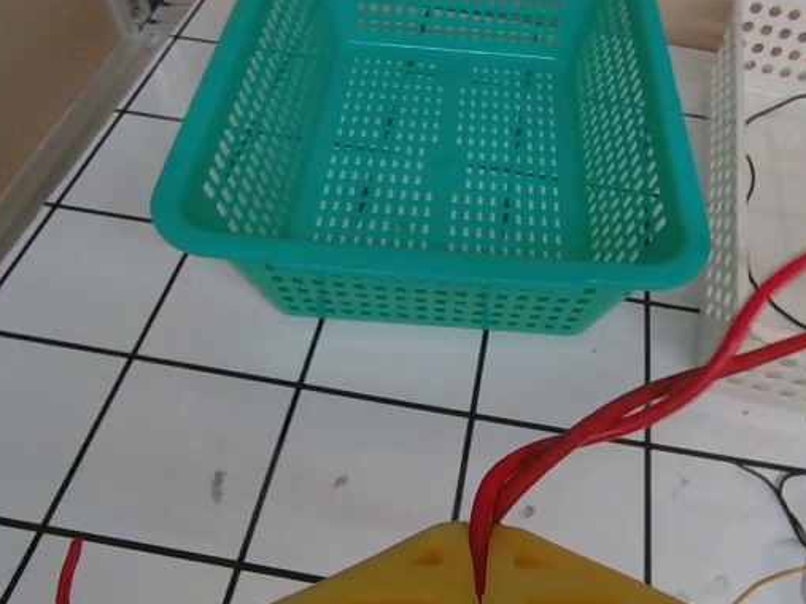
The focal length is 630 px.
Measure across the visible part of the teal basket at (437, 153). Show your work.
Real span ≈ 26.5 cm
Edges: (175, 140), (689, 140)
Apparent span = 689 − 175 = 514 px
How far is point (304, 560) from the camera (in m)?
0.31
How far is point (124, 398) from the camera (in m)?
0.35
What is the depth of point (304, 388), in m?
0.36
